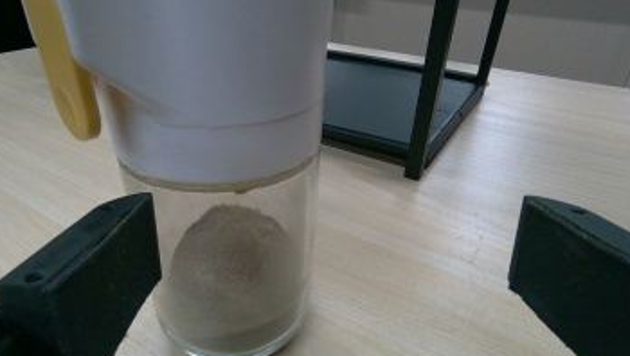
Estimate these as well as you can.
From where the camera is, is the spot at pixel (326, 232) the more distant one compared to the spot at pixel (319, 335)?
Answer:
yes
What's the distance between the spot at pixel (344, 0) and the spot at pixel (611, 76)? Round it.
Answer:
approximately 101 cm
How far is the spot at pixel (344, 0) from me, looking through this camera? Round it.
Answer:
approximately 170 cm
Is it the spot at pixel (611, 76) or the spot at pixel (618, 216) that's closer to the camera?
Answer:
the spot at pixel (618, 216)
